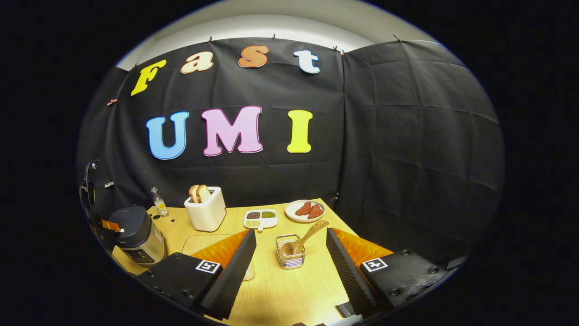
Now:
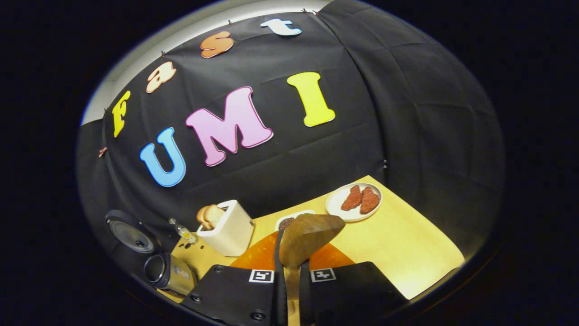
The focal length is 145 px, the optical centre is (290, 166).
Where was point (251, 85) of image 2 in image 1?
[262, 107]
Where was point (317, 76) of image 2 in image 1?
[310, 116]
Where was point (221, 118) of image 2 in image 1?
[231, 123]
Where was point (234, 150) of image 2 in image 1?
[230, 150]
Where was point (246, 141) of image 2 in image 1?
[241, 147]
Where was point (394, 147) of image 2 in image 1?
[347, 183]
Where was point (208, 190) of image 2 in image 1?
[194, 175]
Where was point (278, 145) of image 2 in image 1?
[263, 158]
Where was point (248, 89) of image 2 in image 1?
[258, 109]
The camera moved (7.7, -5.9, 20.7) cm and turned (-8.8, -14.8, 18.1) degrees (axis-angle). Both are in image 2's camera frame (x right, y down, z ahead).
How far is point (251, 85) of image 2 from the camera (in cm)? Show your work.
Match in image 1: (262, 107)
Lens distortion: too large to triangulate
Estimated depth ≈ 55.3 cm
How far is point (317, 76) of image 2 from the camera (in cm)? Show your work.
Match in image 1: (310, 116)
Lens distortion: too large to triangulate
Estimated depth ≈ 58.7 cm
